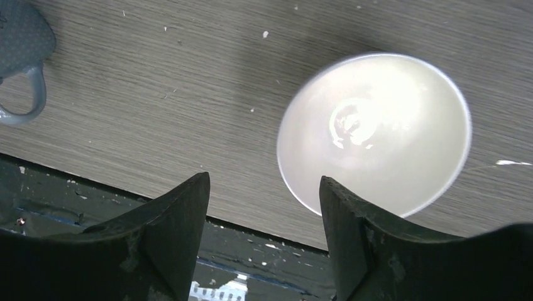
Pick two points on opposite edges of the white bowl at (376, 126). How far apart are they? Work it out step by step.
Actual span ≈ 11.4 cm
Edges: (279, 131), (470, 137)
Span in the image = √((470 − 279)² + (137 − 131)²) = 191 px
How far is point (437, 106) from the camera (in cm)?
16.3
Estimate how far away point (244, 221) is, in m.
0.289
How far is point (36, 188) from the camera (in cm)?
30.2
